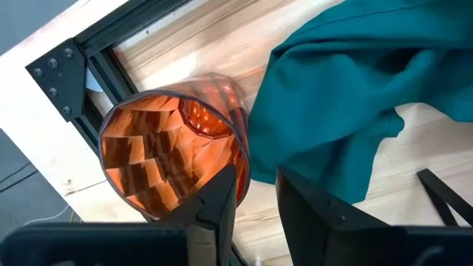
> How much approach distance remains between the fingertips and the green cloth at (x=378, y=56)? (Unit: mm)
roughly 85 millimeters
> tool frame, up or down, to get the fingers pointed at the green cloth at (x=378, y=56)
up
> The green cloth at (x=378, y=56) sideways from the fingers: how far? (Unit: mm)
right: 91 millimeters
